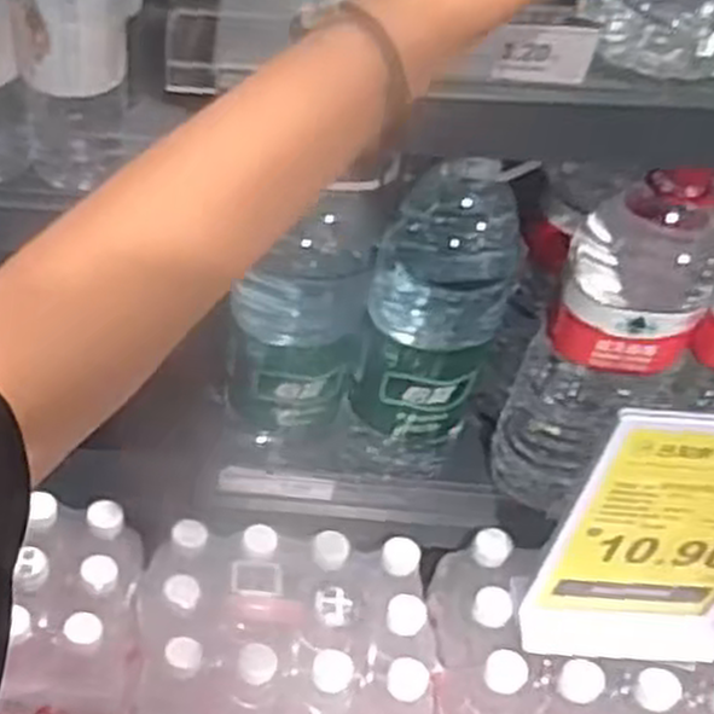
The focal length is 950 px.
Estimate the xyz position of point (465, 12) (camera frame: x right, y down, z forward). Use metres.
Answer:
(0.031, -0.109, 0.359)

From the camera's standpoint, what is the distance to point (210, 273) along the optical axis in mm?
364

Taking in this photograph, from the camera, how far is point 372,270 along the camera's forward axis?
745 millimetres

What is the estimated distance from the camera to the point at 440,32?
35.8 centimetres

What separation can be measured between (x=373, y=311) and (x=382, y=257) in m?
0.041

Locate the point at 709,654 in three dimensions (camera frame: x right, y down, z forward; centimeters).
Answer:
(27.4, 23.9, 78.1)

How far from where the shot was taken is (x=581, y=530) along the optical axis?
713 millimetres

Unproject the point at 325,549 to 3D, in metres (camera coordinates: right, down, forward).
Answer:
(-0.027, 0.166, 0.811)

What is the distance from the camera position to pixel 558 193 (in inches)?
32.47

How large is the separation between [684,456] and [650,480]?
2.6cm

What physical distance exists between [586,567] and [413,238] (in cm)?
27.5

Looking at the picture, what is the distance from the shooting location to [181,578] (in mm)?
761

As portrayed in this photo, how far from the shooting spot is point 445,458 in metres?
0.886

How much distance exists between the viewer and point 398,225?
0.732 m

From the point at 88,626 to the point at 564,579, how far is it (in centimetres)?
37.1

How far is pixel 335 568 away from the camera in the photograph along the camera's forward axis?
810 mm

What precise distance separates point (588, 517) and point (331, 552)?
21.8 centimetres

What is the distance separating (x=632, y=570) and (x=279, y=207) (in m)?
0.496
